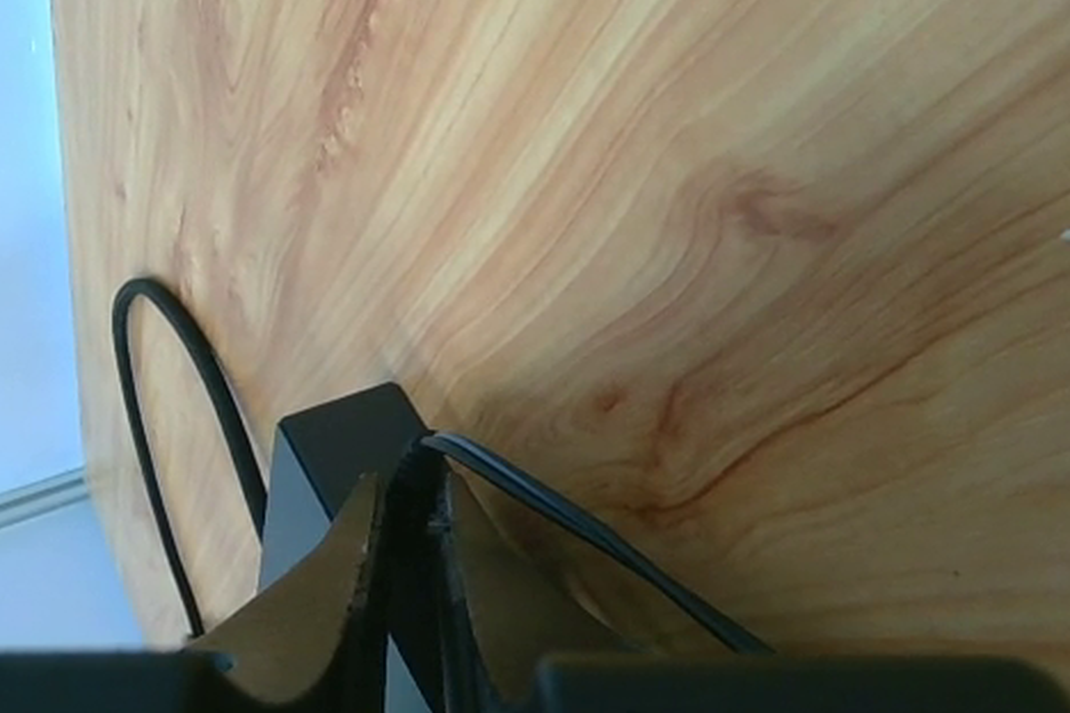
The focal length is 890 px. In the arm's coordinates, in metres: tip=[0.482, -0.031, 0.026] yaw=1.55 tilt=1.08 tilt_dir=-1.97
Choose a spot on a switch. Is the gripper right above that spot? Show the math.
Switch: at (332, 462)
Where the gripper would land: (476, 475)
Error right in the picture: about -0.016 m
Error up in the picture: about 0.000 m
Picture right, in the arm's axes = (cos(yaw), sin(yaw)) = (cos(1.55), sin(1.55)) = (0.021, 1.000)
Picture up, in the arm's axes = (-sin(yaw), cos(yaw)) = (-1.000, 0.021)
Move = error right * picture right + error up * picture up = -0.016 * (0.021, 1.000) + 0.000 * (-1.000, 0.021) = (0.000, -0.016) m
Goal = tip + move = (0.482, -0.031) + (0.000, -0.016) = (0.482, -0.047) m
Distance to move = sqrt(0.000^2 + (-0.016)^2) = 0.016 m
Lined up (within 0.02 m)? 0.016 < 0.02, so yes
